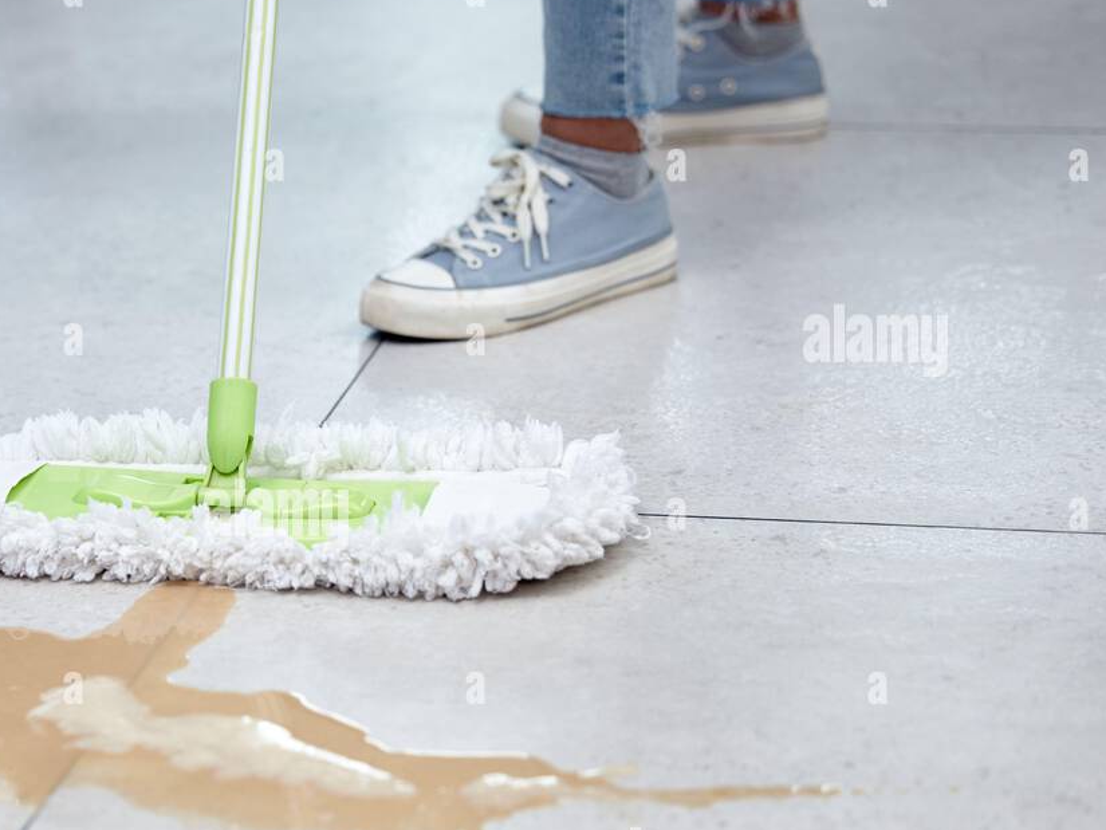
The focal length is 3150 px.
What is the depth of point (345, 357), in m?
2.298
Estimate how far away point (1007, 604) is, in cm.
188.7
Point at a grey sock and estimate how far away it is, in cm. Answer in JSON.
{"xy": [601, 165], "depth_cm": 238.0}
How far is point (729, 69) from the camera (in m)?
2.783
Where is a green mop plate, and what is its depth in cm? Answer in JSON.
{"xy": [195, 492], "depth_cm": 198.0}
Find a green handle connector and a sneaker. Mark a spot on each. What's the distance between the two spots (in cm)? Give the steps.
Green handle connector: pixel (229, 443), depth: about 196.9 cm
Sneaker: pixel (723, 83), depth: about 278.1 cm
Offset in the image plane: about 55.0 cm
Depth offset = 278.1 - 196.9 = 81.2 cm
Straight-line distance = sqrt(offset in the image plane^2 + depth offset^2) = sqrt(55.0^2 + 81.2^2) = 98.1 cm
